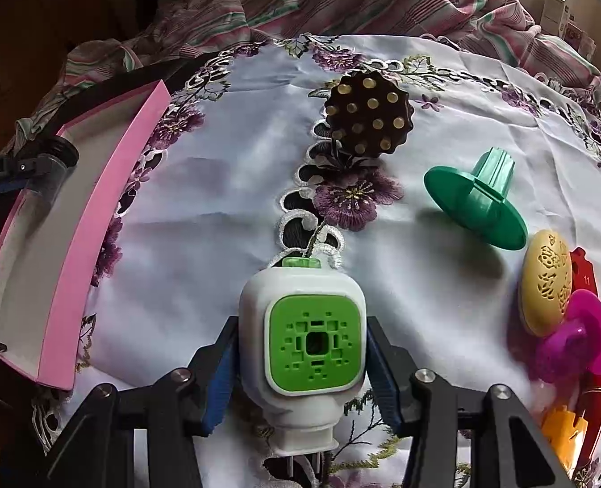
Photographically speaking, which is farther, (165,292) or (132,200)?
(132,200)

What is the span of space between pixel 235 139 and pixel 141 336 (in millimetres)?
165

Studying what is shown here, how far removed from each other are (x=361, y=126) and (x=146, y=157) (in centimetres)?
18.7

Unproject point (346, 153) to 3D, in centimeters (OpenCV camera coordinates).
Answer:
(3.4, -6.7, 19.3)

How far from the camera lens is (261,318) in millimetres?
91

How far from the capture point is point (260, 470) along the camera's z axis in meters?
0.10

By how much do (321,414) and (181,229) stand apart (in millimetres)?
141

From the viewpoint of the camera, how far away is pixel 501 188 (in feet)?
0.42

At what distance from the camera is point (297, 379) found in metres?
0.09

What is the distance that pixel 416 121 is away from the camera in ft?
0.68

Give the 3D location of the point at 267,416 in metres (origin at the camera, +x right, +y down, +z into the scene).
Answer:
(-0.013, 0.067, 0.091)

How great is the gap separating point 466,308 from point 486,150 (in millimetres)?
147

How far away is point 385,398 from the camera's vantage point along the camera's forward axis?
78 mm

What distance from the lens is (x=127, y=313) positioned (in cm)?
14.2

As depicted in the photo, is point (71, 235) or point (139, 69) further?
point (139, 69)

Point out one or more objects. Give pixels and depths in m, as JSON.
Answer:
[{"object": "box", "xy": [80, 241], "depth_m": 0.142}, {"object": "cloth", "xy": [219, 205], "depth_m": 0.178}, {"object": "brown seed pod", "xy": [368, 116], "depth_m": 0.165}]

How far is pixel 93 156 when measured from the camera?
0.762ft
